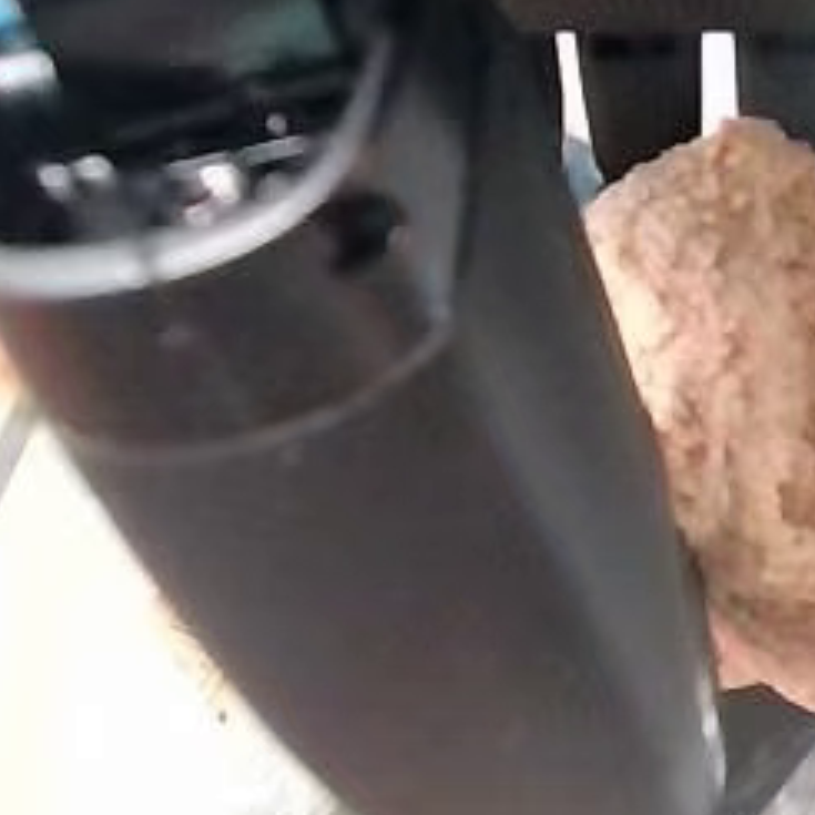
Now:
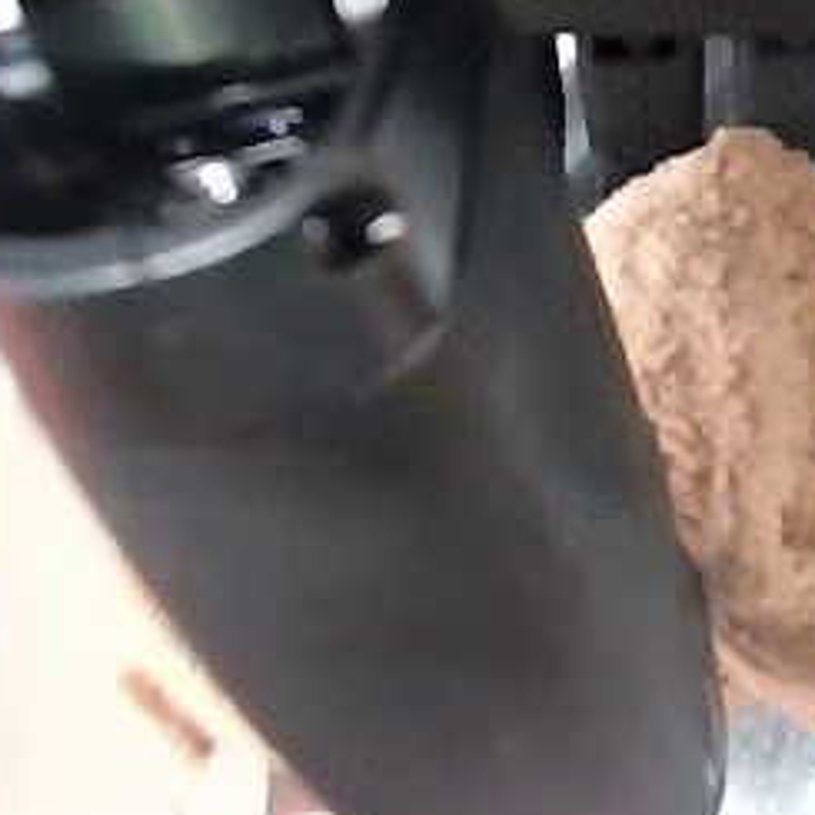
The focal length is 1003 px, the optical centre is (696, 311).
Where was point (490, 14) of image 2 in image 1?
on the gripper
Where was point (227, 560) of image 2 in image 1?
on the gripper
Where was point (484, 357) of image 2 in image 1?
on the gripper
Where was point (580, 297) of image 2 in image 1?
on the gripper
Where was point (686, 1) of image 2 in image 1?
on the gripper
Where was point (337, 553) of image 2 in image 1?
on the gripper
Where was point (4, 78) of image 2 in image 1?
on the gripper
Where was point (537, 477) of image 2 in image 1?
on the gripper
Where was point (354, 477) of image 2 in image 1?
on the gripper
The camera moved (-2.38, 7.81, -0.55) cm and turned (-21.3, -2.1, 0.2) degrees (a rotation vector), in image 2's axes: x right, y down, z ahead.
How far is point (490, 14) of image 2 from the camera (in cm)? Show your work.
In image 1: it moves with the camera, so can't triangulate
Depth by eye ≈ 6.7 cm
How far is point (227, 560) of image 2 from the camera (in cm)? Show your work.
In image 1: it moves with the camera, so can't triangulate
Depth by eye ≈ 6.4 cm
